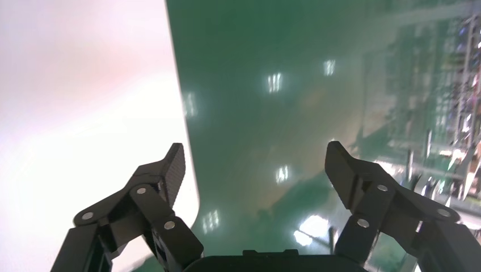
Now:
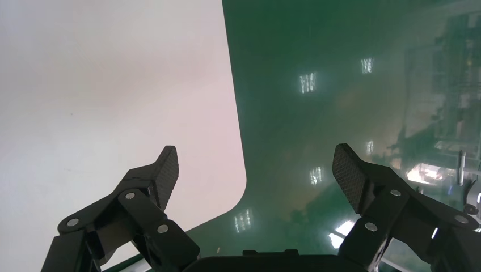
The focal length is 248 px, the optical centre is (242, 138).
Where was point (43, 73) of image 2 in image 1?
out of view
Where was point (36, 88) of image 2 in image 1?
out of view
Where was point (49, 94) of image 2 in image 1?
out of view
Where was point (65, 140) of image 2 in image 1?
out of view
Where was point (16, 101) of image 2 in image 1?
out of view
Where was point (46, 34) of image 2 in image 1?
out of view
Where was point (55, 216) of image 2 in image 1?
out of view
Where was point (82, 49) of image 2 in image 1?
out of view
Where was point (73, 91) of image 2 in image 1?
out of view
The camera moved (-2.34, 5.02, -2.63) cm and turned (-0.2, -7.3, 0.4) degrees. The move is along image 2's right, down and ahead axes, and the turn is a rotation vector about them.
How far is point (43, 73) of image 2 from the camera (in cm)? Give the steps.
In image 1: out of view, so can't triangulate
Estimated depth ~ 25.0 cm
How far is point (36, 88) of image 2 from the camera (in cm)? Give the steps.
In image 1: out of view, so can't triangulate
Estimated depth ~ 24.6 cm
